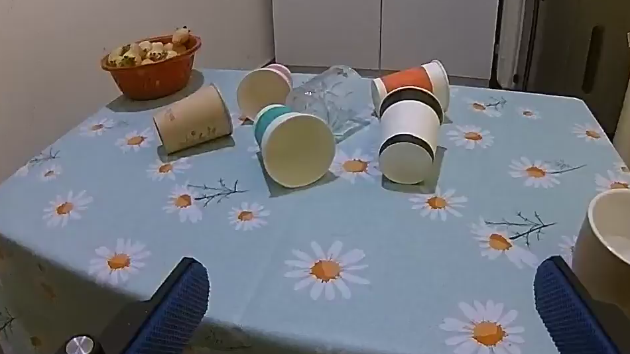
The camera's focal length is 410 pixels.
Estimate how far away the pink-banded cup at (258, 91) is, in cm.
54.7
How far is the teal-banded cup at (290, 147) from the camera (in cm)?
40.5
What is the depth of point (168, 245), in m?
0.33
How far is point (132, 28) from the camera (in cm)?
95.4
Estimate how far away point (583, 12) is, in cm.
107.7
